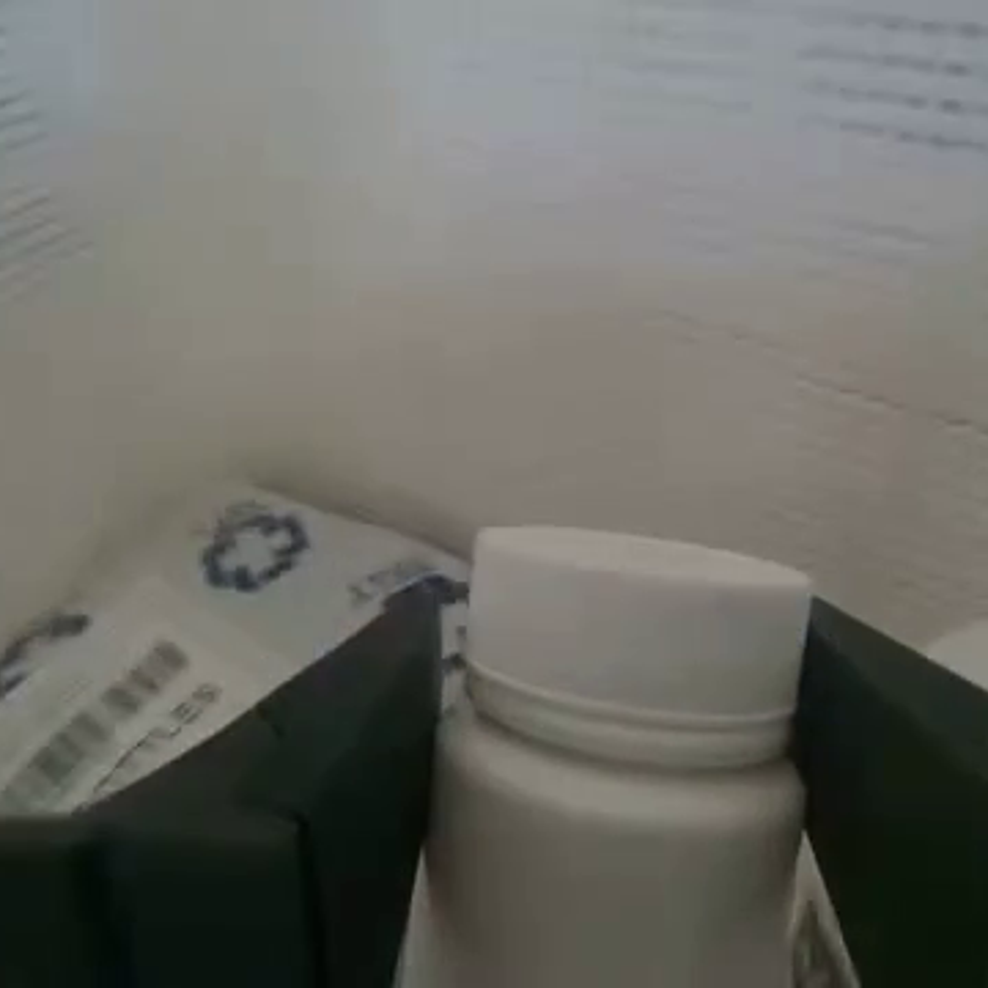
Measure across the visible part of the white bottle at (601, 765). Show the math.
Actual size ≈ 3.6 cm
Edge pixels: (439, 753), (797, 780)
Size in the image = √((797 - 439)² + (780 - 753)²) = 359 px
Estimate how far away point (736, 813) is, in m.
0.081
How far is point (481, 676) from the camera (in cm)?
8.9
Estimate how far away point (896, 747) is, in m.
0.076
